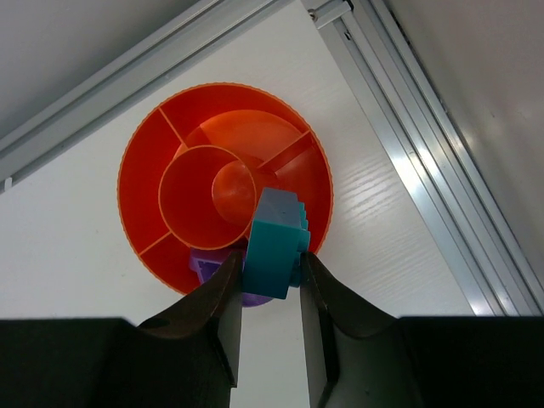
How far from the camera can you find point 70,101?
353 millimetres

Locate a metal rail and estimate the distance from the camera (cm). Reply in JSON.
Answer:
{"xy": [425, 161], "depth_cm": 30.8}

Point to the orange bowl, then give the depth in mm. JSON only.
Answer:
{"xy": [140, 183], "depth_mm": 248}

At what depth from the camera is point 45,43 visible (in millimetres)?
302

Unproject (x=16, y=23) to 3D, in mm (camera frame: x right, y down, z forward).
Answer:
(-214, -151, 271)

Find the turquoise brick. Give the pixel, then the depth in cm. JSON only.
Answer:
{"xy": [274, 238], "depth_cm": 12.7}

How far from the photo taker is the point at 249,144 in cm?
28.9

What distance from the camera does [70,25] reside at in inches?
11.67

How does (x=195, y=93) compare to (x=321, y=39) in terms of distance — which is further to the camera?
(x=321, y=39)

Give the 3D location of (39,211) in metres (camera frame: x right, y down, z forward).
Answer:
(-0.252, 0.003, 0.349)

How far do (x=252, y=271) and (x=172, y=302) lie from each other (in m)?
0.24

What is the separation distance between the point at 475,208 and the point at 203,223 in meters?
0.25

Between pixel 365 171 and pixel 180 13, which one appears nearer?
pixel 365 171

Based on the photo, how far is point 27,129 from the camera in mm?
364

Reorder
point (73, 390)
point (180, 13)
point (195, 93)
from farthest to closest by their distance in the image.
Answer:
point (180, 13) > point (195, 93) > point (73, 390)

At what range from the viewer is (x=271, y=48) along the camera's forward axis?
30.3 centimetres

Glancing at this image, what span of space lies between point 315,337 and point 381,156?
0.783ft

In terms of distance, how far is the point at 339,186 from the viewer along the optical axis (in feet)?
0.99

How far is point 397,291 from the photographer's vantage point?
0.30 metres

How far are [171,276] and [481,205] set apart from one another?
28.1 centimetres
